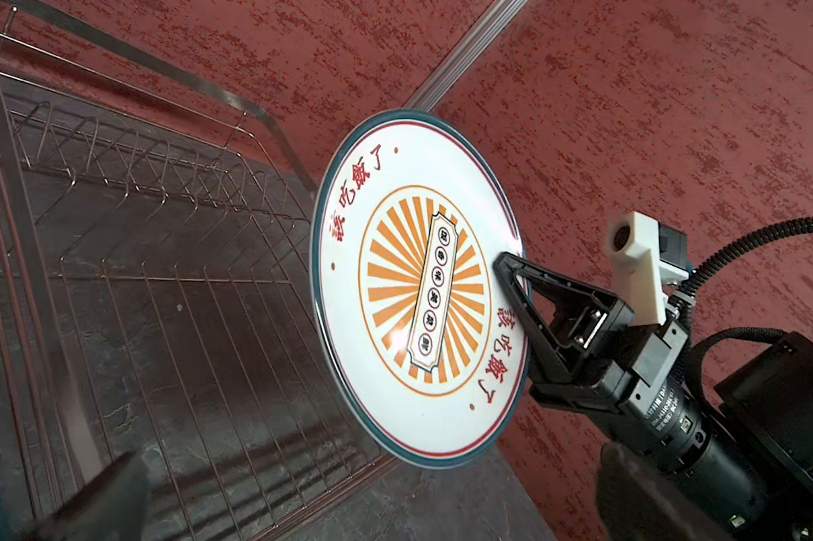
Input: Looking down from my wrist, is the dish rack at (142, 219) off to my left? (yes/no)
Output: yes
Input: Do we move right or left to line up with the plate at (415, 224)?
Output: right
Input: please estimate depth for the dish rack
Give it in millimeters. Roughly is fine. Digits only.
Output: 449
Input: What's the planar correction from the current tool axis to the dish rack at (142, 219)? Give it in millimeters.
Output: 222 to the left, 117 down
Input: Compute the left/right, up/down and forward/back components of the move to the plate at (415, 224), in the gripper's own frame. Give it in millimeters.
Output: 28 to the right, 35 down, 172 forward
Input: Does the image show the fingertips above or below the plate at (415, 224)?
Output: below
